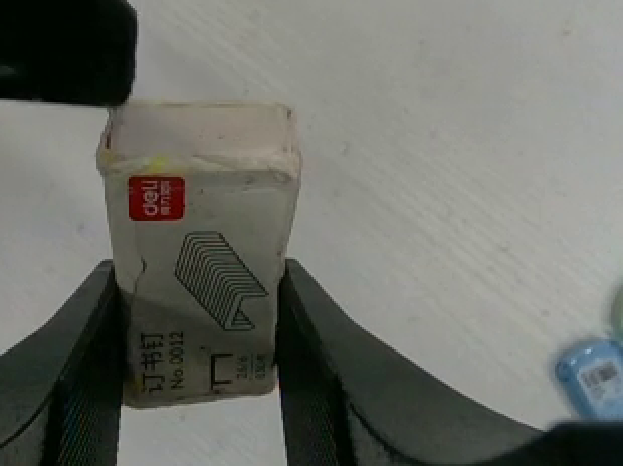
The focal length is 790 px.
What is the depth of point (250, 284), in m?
0.128
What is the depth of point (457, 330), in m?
0.324
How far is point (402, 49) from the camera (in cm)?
34.4
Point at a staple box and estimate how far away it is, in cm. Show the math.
Location: (197, 187)
Edges: (113, 255), (286, 255)
Span in the image = 286 - 113 = 173 px
Physical span ~ 2.7 cm
Distance from the camera = focal length * physical span / span in the image = 790 * 2.7 / 173 = 12.3 cm
